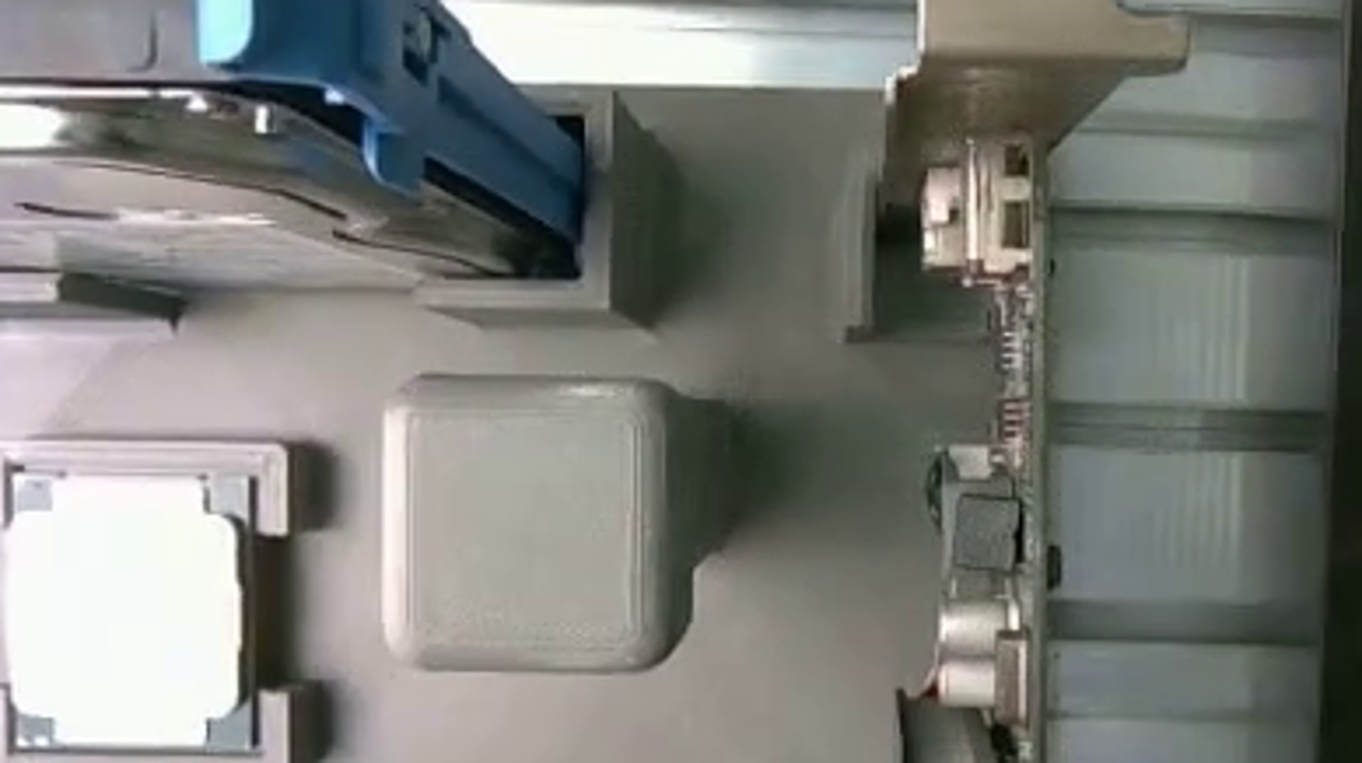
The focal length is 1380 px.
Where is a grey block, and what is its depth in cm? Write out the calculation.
Position in the image: (554, 509)
Endpoints: (554, 379), (554, 670)
Size in the image = 670 - 379 = 291 px
True size: about 2.8 cm
Depth = focal length * true size / size in the image = 1380 * 2.8 / 291 = 13.3 cm
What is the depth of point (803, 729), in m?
0.27
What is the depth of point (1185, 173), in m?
0.28
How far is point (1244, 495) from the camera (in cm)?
27.7
